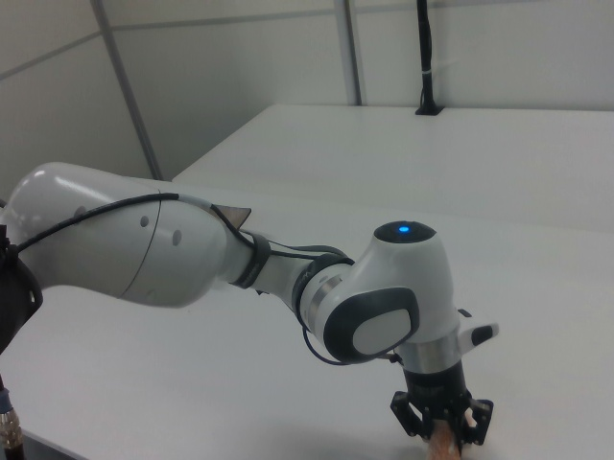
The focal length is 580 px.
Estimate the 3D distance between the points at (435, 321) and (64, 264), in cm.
40.1
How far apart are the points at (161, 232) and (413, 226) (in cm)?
29.2
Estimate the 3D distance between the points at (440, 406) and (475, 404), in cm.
4.4
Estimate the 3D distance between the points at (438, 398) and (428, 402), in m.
0.015
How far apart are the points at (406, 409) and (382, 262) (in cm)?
26.2
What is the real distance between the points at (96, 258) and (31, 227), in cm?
5.6
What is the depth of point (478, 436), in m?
0.752
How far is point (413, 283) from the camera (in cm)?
64.1
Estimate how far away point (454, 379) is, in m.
0.713
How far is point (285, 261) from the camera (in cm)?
70.3
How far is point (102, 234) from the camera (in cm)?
48.7
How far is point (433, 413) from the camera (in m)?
0.766
